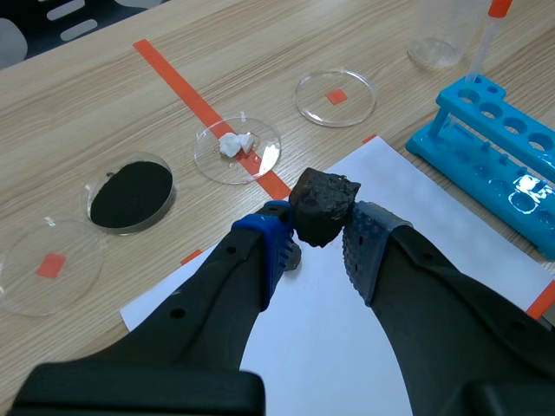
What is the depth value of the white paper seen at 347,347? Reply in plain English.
The distance from the camera to the white paper seen at 347,347 is 257 millimetres.

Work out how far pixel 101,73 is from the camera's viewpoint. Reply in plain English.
The range from the camera to pixel 101,73 is 427 millimetres.

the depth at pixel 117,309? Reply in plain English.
From where the picture was taken, pixel 117,309 is about 276 millimetres away.

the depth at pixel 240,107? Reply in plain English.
Pixel 240,107 appears at a camera distance of 390 millimetres.

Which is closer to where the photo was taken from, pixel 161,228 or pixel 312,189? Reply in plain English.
Between pixel 161,228 and pixel 312,189, the one more in the foreground is pixel 312,189.

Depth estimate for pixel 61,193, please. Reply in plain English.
Relative to the camera, pixel 61,193 sits at a depth of 335 millimetres.

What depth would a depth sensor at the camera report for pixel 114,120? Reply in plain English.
Judging by eye, pixel 114,120 is 384 millimetres from the camera.

